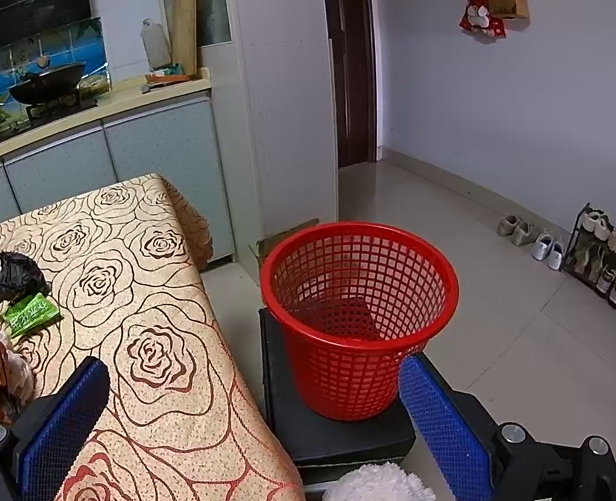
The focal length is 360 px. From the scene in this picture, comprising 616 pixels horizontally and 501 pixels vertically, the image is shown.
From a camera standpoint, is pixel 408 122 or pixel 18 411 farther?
pixel 408 122

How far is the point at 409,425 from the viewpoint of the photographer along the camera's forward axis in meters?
0.398

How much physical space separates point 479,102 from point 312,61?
121.0 cm

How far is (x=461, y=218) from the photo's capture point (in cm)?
179.3

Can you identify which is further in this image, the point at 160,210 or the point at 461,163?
the point at 461,163

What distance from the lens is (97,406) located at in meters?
0.087

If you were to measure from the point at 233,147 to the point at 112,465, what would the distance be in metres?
1.061

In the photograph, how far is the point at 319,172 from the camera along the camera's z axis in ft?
3.936

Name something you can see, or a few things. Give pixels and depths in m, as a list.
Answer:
- black box (332, 437): 0.392 m
- basket (359, 315): 0.502 m

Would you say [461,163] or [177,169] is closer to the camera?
[177,169]

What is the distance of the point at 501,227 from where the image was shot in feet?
5.355

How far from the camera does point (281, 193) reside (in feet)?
3.795

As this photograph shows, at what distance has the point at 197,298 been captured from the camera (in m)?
0.328

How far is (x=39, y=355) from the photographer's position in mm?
258

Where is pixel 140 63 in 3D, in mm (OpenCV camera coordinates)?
(-740, -880, 1361)

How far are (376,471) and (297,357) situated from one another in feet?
0.498

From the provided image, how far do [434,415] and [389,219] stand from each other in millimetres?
1764

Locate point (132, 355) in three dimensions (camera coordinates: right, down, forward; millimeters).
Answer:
(-147, 89, 267)
